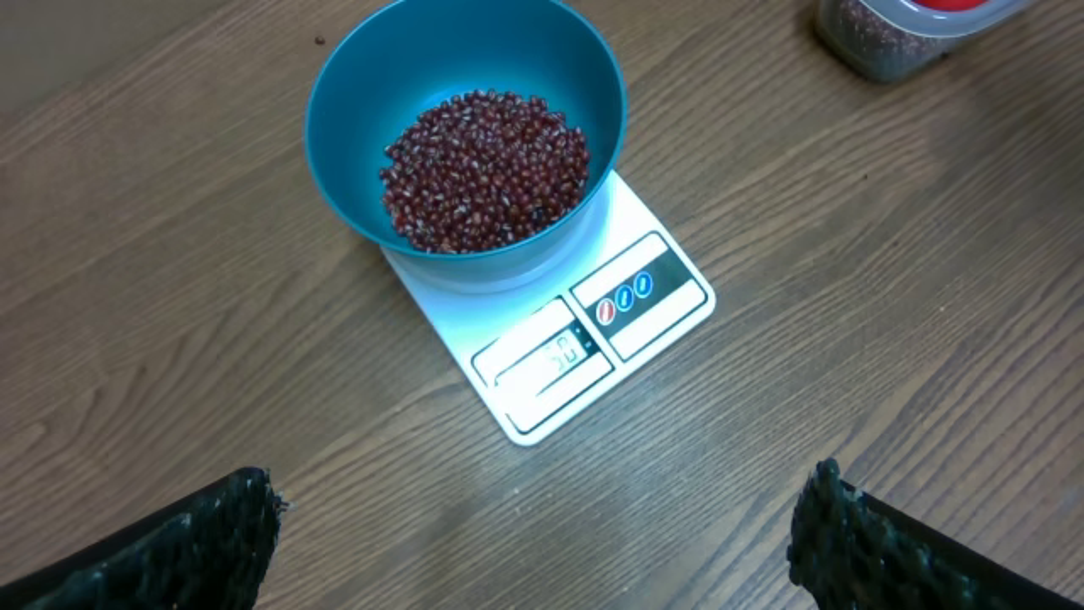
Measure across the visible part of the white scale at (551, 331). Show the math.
Real span ~ 15.1 cm
Edges: (450, 353), (652, 215)
Span in the image = sqrt((652 - 450)**2 + (353 - 215)**2) = 245 px
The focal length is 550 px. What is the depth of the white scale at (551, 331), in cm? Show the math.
Distance = focal length * real span / span in the image = 550 * 15.1 / 245 = 33.9 cm
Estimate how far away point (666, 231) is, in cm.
36.8
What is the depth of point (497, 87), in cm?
35.6
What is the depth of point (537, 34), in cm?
32.3
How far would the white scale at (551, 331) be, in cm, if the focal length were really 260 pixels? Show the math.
Distance = focal length * real span / span in the image = 260 * 15.1 / 245 = 16.0 cm
